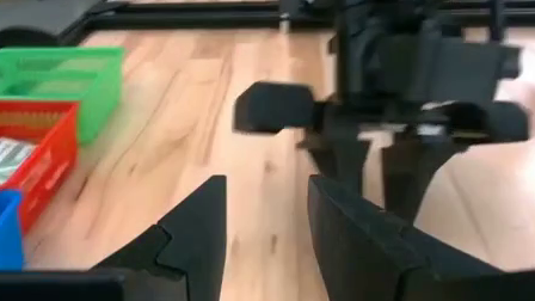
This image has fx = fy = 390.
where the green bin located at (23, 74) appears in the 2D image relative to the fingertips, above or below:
above
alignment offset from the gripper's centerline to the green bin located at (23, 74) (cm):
left by 25.6, down by 3.9
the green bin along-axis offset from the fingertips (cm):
34.3
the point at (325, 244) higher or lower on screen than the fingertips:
lower
